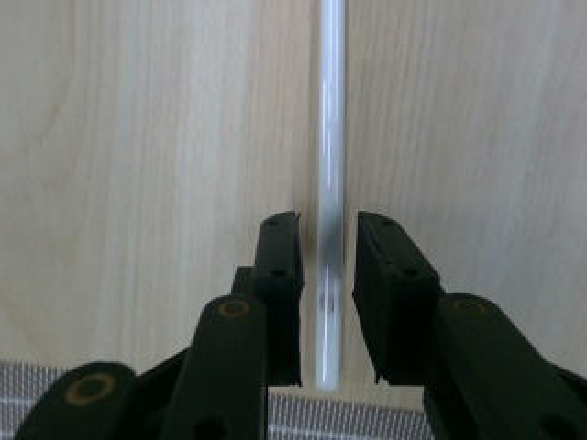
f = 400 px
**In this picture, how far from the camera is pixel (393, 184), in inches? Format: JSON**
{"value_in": 4.5}

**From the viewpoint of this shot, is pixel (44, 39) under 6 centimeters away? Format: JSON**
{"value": false}

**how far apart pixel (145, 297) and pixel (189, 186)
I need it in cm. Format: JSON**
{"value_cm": 3.9}

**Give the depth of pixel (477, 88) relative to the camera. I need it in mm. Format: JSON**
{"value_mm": 107}

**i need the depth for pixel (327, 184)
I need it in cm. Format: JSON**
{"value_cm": 11.5}

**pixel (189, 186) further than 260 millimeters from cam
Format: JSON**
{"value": false}

